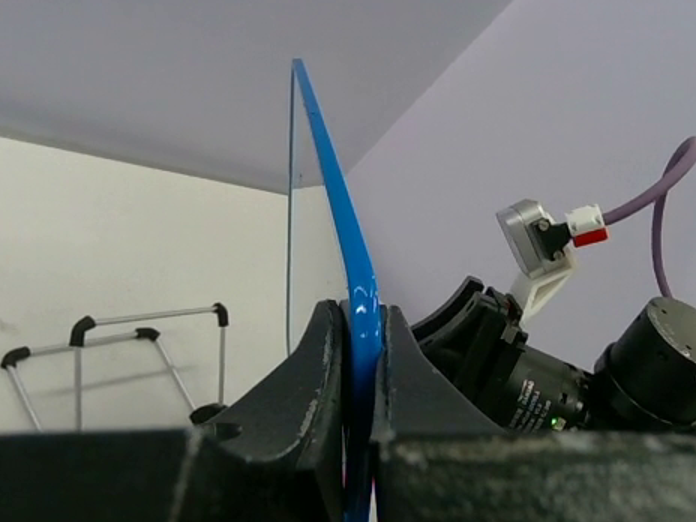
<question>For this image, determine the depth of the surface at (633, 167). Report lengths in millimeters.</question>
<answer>858</answer>
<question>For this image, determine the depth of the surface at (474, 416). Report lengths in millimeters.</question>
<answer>80</answer>
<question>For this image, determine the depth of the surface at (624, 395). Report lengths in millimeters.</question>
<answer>314</answer>
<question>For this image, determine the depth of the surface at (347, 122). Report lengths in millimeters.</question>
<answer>1041</answer>
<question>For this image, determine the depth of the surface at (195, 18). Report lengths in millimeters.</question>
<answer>728</answer>
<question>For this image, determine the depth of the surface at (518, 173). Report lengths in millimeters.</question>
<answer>966</answer>
